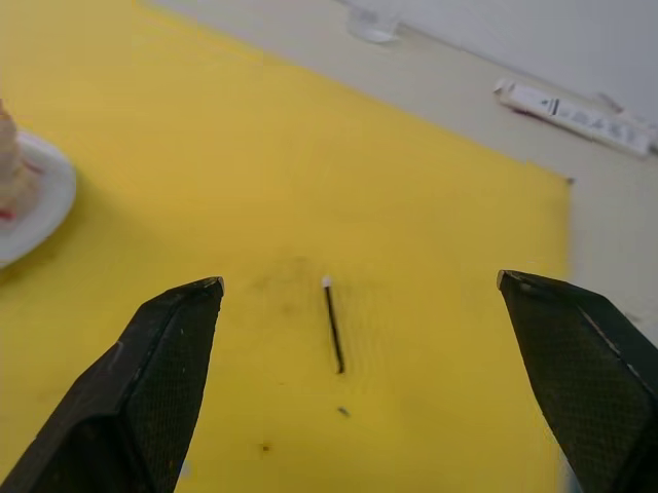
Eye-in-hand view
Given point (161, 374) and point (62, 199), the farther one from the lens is point (62, 199).
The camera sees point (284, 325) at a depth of 19.3 centimetres.
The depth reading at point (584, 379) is 6.9 centimetres.
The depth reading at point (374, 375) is 18.4 centimetres.
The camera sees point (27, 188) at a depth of 19.2 centimetres.
